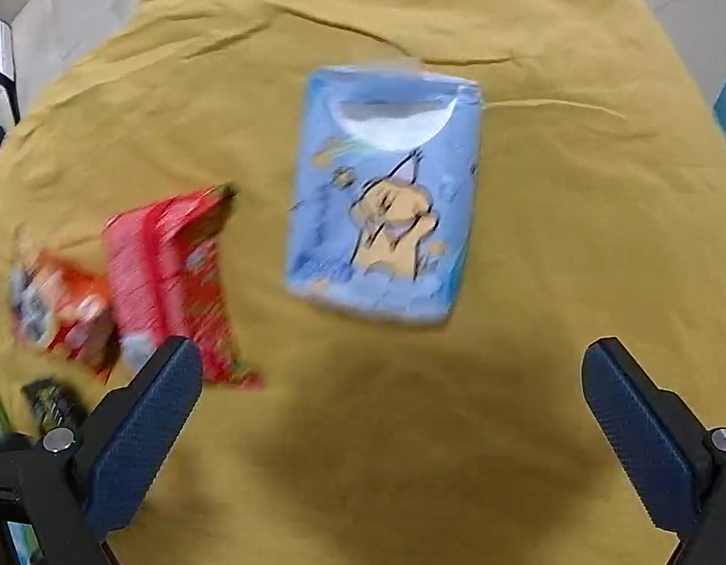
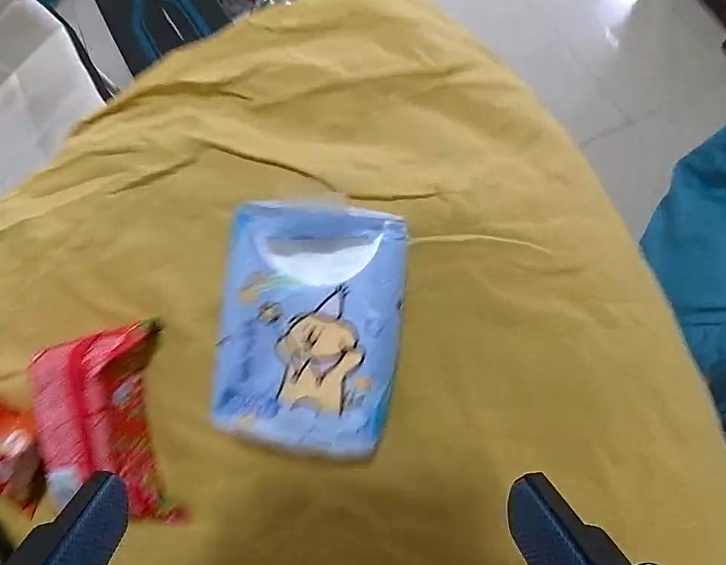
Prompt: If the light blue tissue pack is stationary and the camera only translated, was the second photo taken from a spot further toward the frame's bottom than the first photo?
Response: No

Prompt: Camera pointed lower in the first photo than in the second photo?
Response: Yes

